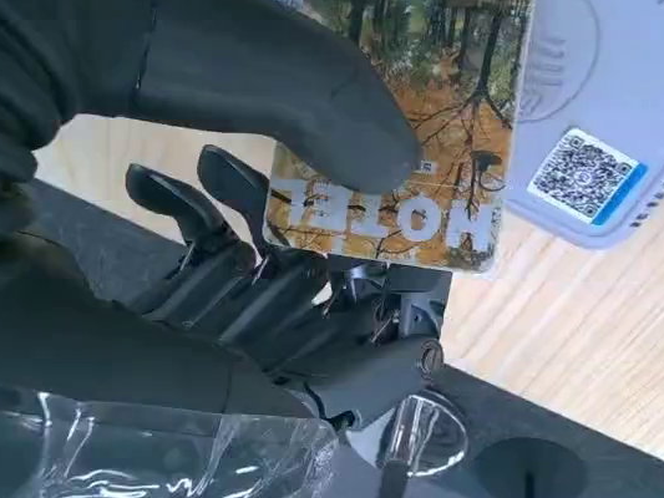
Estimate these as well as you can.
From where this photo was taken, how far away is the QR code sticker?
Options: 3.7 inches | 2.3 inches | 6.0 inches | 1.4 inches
6.0 inches
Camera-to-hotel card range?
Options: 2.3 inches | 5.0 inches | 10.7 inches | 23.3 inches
5.0 inches
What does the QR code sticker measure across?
1.0 inches
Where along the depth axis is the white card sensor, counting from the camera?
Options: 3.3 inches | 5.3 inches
5.3 inches
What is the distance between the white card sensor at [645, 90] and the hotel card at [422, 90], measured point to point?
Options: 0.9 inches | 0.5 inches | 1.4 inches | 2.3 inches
2.3 inches
